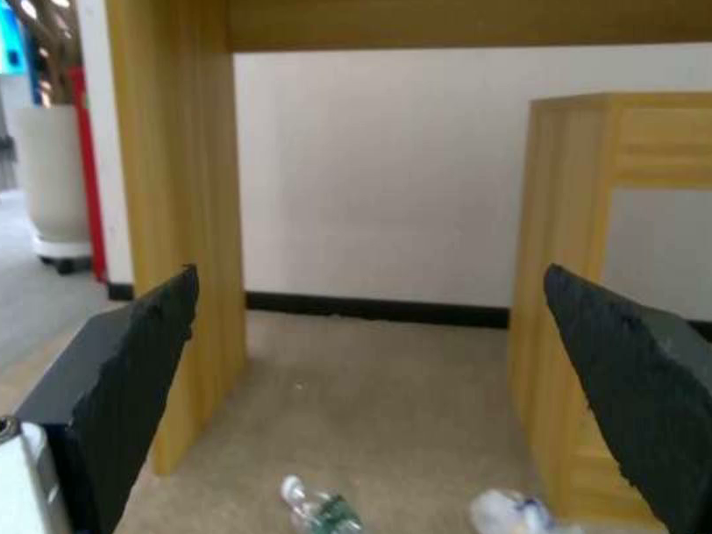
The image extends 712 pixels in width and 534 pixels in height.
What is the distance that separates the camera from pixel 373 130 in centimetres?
118.7

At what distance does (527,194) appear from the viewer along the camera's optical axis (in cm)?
86.7

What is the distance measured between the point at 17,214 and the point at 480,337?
284.0 cm

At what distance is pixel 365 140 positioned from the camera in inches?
47.05

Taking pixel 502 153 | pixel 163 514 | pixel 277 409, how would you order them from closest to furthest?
pixel 163 514 → pixel 277 409 → pixel 502 153

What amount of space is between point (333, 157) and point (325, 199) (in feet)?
0.306

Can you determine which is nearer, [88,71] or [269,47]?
[269,47]

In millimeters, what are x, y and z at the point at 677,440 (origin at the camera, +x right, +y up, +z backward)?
(63, -26, -85)

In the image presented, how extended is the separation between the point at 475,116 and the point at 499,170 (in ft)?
0.413

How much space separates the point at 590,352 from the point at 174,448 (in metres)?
0.768

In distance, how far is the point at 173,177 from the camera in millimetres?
700

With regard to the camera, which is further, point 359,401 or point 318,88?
point 318,88

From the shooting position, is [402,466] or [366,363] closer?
[402,466]

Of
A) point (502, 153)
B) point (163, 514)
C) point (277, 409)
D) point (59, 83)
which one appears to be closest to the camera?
point (163, 514)

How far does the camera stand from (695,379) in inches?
3.20

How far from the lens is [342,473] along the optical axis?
0.733m

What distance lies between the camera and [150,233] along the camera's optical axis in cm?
64.2

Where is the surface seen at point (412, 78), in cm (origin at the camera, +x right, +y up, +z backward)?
(14.9, 37.2, -114.6)

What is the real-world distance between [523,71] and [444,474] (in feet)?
2.582

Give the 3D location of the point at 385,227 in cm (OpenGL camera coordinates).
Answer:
(8.4, 8.3, -123.3)

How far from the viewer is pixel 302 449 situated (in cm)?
78.1

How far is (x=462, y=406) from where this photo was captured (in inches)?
35.56

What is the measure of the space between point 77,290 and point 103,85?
0.561m
